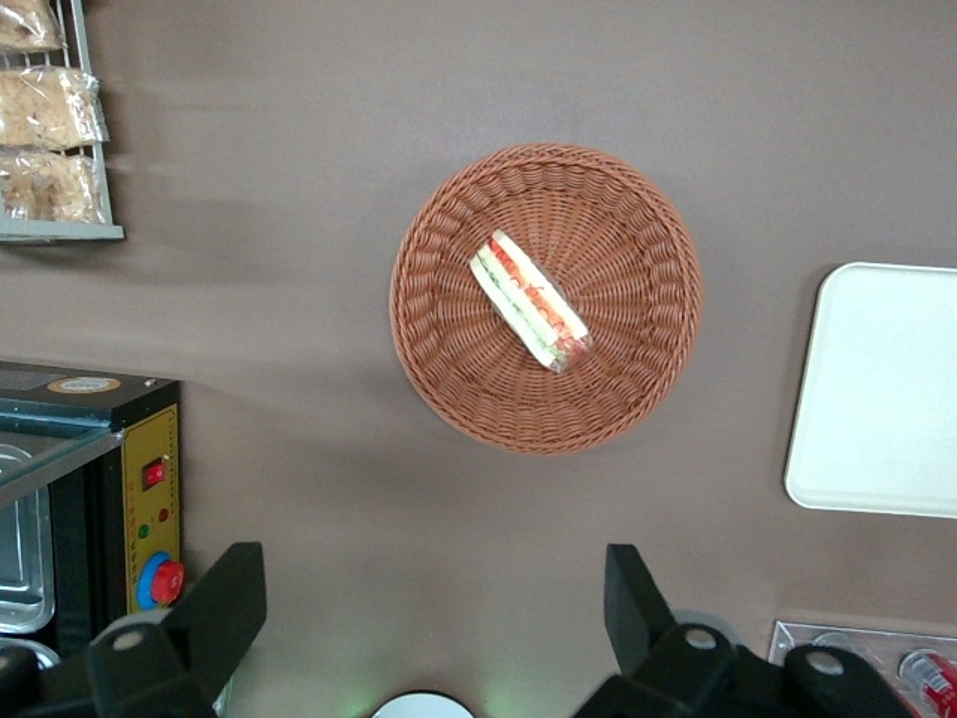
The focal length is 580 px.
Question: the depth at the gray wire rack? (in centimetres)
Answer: 55.5 cm

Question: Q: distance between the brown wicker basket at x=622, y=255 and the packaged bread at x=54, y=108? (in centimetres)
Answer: 56.0 cm

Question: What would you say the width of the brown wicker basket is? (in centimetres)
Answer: 29.0 cm

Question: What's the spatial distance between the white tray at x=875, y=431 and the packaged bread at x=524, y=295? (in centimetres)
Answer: 41.9 cm

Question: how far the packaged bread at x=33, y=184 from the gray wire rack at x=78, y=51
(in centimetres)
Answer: 13.5 cm

